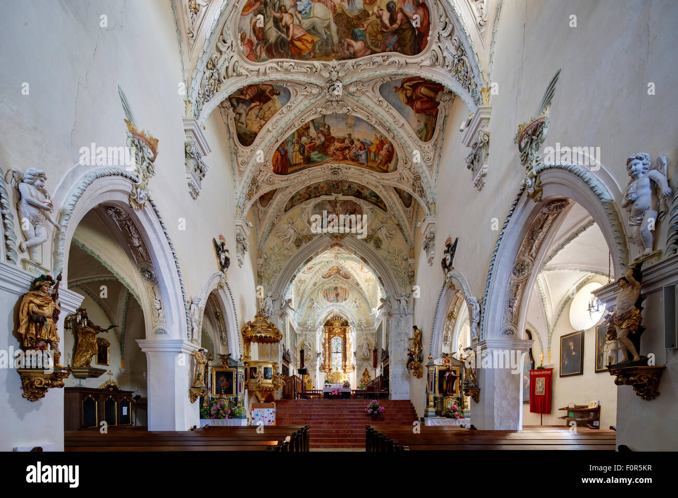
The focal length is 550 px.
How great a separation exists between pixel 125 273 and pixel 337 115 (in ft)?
28.0

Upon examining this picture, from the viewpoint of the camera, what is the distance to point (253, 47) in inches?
491

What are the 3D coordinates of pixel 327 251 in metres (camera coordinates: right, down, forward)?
(-0.62, 0.15, 29.19)

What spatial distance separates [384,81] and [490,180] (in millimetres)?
4986

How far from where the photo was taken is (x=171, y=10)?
10156mm

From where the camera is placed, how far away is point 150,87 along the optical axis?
901 centimetres

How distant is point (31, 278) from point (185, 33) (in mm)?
7124

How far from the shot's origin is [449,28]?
11.3m

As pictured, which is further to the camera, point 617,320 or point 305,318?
point 305,318

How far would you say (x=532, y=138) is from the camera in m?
8.09

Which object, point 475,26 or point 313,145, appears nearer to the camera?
point 475,26

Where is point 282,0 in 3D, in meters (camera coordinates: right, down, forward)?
(-1.23, -5.40, 11.97)

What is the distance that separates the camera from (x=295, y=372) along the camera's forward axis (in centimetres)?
3169

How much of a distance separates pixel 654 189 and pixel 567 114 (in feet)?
8.45

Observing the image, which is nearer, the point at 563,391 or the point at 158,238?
the point at 158,238

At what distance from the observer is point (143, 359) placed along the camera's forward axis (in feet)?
52.3

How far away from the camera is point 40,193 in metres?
5.19

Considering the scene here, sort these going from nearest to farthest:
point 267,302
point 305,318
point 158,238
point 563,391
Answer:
point 158,238
point 563,391
point 267,302
point 305,318

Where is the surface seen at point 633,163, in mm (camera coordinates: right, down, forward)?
(2628, -761, 4926)

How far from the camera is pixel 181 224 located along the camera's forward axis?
10.5 m

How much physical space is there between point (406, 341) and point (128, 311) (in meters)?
9.79

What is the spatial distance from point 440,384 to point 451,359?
2.45 ft

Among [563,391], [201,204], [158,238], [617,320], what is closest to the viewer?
[617,320]
